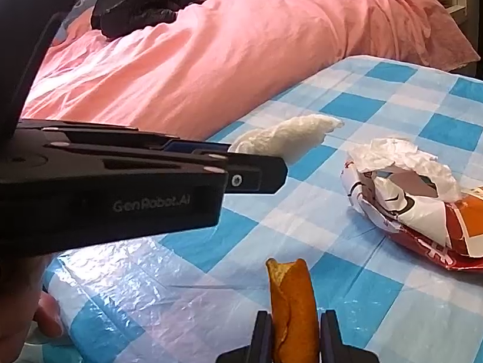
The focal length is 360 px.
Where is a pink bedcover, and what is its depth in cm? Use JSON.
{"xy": [186, 76], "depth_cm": 38.6}
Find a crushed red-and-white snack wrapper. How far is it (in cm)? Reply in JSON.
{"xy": [480, 228], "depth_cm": 20.6}
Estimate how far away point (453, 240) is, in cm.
19.7
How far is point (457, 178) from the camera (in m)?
0.27
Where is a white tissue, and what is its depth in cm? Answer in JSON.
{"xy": [288, 141], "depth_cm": 16.7}
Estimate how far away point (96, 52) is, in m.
0.83
